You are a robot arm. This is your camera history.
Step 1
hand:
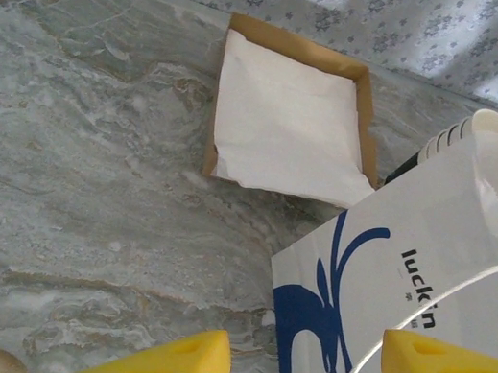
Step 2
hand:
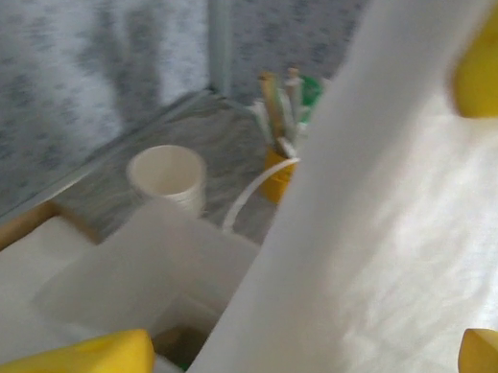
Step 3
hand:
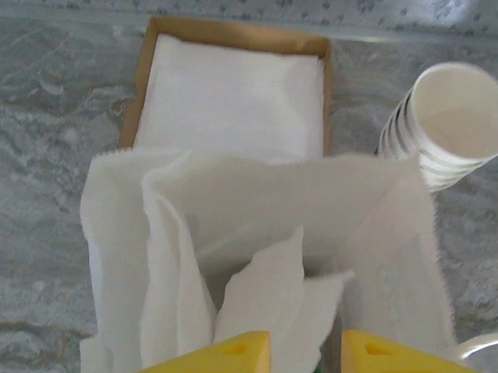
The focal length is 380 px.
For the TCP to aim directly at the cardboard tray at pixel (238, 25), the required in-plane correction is 8.0 cm left and 7.9 cm up.
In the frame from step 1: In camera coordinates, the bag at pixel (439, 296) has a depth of 22.1 cm.
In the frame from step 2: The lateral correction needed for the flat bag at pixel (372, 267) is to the right.
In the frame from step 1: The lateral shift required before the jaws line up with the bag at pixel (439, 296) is 8.0 cm right.
